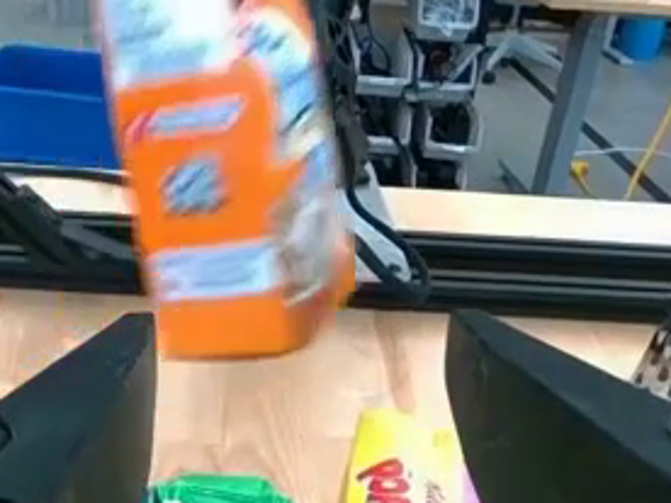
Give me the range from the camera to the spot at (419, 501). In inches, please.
Approx. 8.1 in

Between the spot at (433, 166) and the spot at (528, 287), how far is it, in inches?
Approx. 68.5 in

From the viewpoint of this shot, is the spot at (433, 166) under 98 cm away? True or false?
False

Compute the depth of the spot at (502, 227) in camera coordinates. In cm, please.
Approx. 61.9 cm

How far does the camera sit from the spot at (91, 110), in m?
Approx. 1.942 m

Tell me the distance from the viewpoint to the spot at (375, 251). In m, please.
Approx. 0.520 m

